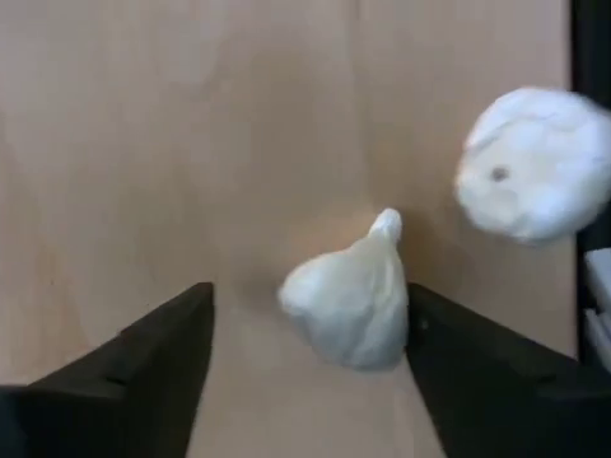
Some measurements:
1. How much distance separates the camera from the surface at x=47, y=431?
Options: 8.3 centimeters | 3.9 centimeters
3.9 centimeters
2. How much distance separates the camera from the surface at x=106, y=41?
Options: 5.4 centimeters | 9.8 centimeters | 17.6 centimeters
9.8 centimeters
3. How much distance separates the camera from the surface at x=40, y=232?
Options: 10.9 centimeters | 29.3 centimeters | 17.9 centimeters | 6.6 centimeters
10.9 centimeters
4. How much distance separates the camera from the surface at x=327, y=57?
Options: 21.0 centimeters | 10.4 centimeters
10.4 centimeters
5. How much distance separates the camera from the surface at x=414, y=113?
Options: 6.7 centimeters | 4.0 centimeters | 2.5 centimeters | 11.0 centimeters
11.0 centimeters
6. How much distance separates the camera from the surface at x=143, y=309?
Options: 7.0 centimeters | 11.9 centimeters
11.9 centimeters
